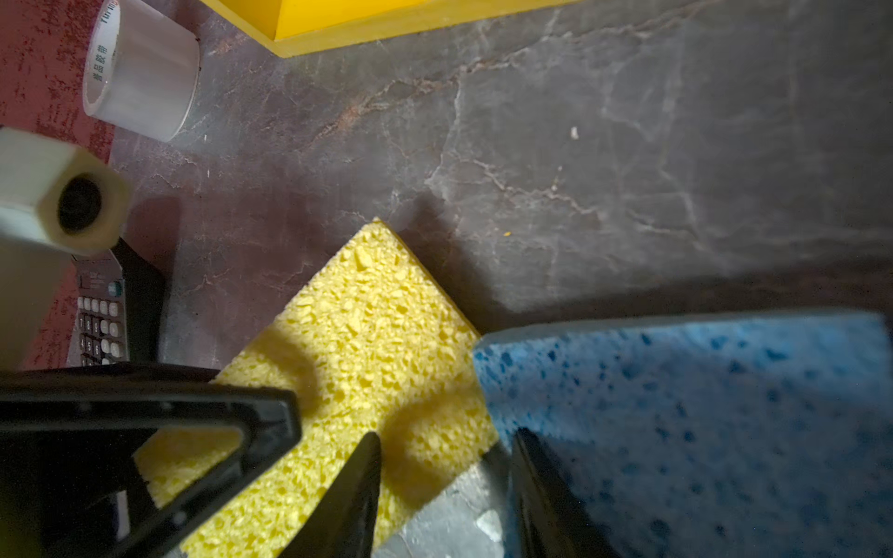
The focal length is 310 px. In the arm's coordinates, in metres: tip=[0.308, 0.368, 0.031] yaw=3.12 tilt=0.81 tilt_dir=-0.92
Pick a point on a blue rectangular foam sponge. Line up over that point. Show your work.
Blue rectangular foam sponge: at (671, 471)
Spot straight below the gripper: (441, 447)
Offset right in the picture ≈ 0.058 m
Offset up in the picture ≈ 0.006 m (as if seen from straight overhead; perspective puts the point's pixel below the landing spot)
Picture right, in the arm's axes = (cos(yaw), sin(yaw)) = (cos(3.12), sin(3.12)) = (-1.000, 0.022)
Picture up, in the arm's axes = (-sin(yaw), cos(yaw)) = (-0.022, -1.000)
Move = offset right × picture right + offset up × picture up = 0.058 × (-1.000, 0.022) + 0.006 × (-0.022, -1.000) = (-0.058, -0.005) m
New position = tip + move = (0.308, 0.368) + (-0.058, -0.005) = (0.250, 0.363) m
Distance to move = √((-0.058)² + (-0.005)²) = 0.058 m
Lined up already (within 0.02 m)? 0.058 ≥ 0.02, so no
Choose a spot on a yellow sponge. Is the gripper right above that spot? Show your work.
Yellow sponge: at (367, 343)
Spot straight below the gripper: (441, 447)
Offset right in the picture ≈ -0.024 m
Offset up in the picture ≈ 0.029 m
Picture right, in the arm's axes = (cos(yaw), sin(yaw)) = (cos(3.12), sin(3.12)) = (-1.000, 0.022)
Picture up, in the arm's axes = (-sin(yaw), cos(yaw)) = (-0.022, -1.000)
Move = offset right × picture right + offset up × picture up = -0.024 × (-1.000, 0.022) + 0.029 × (-0.022, -1.000) = (0.023, -0.030) m
New position = tip + move = (0.308, 0.368) + (0.023, -0.030) = (0.331, 0.338) m
Distance to move = √(0.023² + (-0.030)²) = 0.038 m
Lined up (within 0.02 m)? 0.038 ≥ 0.02, so no
